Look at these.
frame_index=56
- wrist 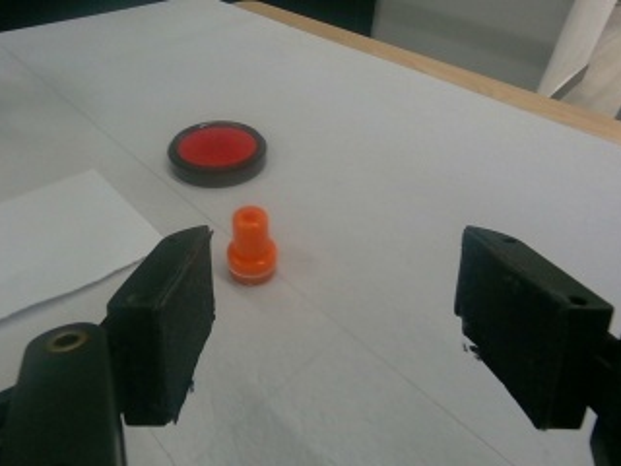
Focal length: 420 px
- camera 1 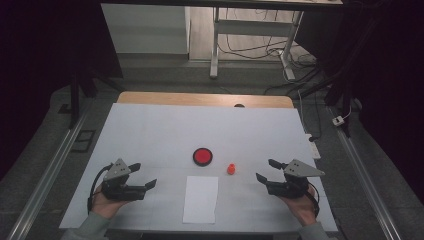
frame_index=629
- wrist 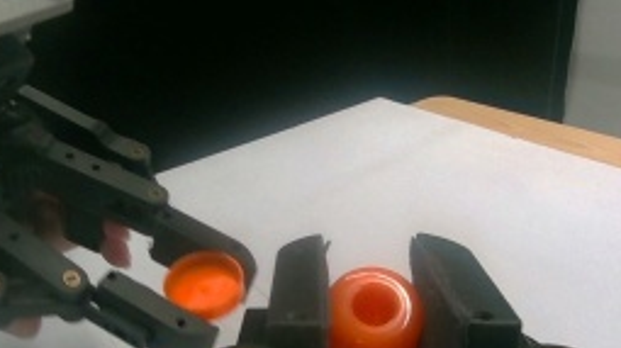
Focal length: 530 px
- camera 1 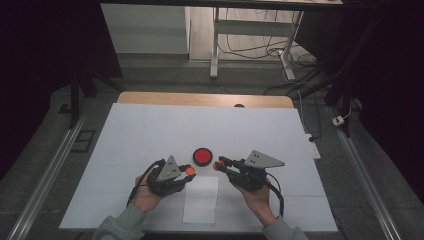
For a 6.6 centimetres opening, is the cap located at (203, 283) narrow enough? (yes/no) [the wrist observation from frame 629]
yes
